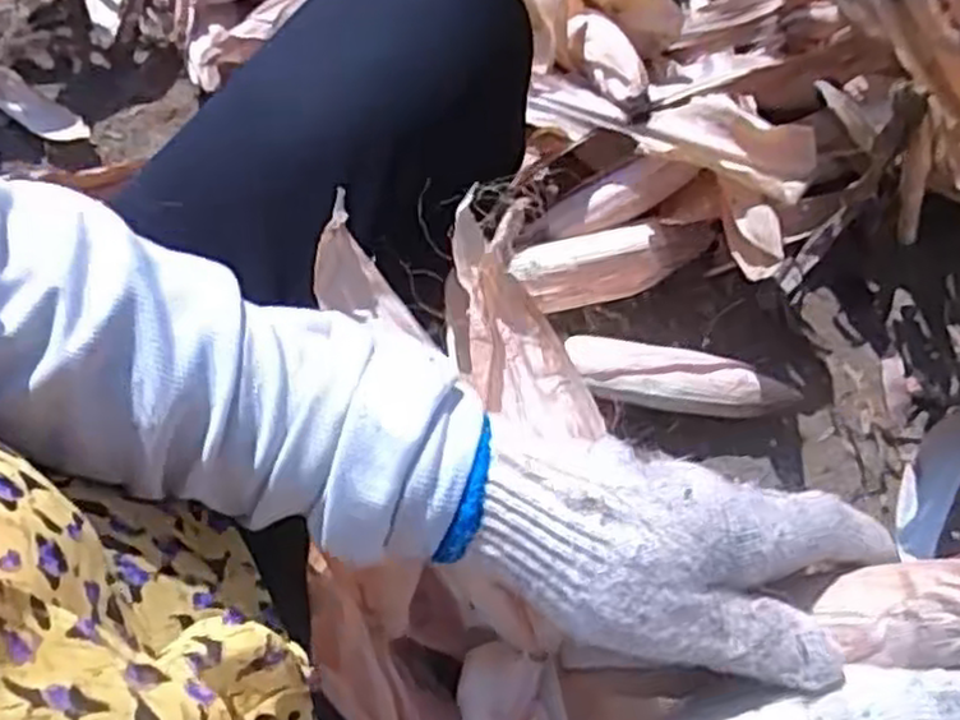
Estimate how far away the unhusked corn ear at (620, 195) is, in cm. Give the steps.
Edges: (534, 244), (684, 162)
Real span ≈ 16.0 cm
Span in pixels = √((684 − 534)² + (244 − 162)²) = 171 px
Focal length ≈ 920 px
Depth = focal length × real span / span in pixels = 920 × 16.0 / 171 = 86.1 cm
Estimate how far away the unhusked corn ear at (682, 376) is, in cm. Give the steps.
Edges: (571, 361), (802, 396)
Real span ≈ 21.0 cm
Span in pixels = √((802 − 571)² + (396 − 361)²) = 234 px
Depth = focal length × real span / span in pixels = 920 × 21.0 / 234 = 82.6 cm
